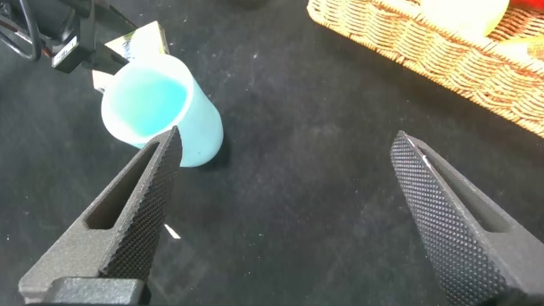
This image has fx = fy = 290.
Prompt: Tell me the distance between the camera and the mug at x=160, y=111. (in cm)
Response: It's roughly 27.1 cm from the lens.

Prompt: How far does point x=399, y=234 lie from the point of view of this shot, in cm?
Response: 24.3 cm or so.

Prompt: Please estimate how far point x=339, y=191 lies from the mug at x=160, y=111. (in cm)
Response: Straight line: 18.3 cm.

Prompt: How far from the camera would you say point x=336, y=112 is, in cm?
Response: Looks like 28.9 cm.

